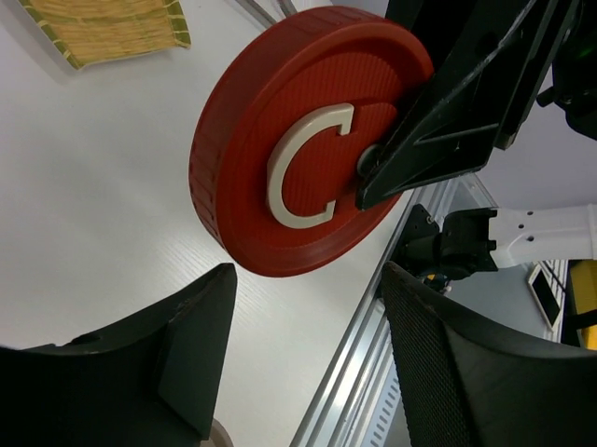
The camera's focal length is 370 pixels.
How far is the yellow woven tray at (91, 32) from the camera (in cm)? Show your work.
Physical size ≈ 13.4 cm
Edge pixels: (46, 34), (188, 34)
Size in pixels = 188 − 46 = 142 px
Depth = focal length × physical size / size in pixels = 370 × 13.4 / 142 = 34.9 cm
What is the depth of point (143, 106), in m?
0.381
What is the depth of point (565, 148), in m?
0.660
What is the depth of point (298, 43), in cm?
10.6
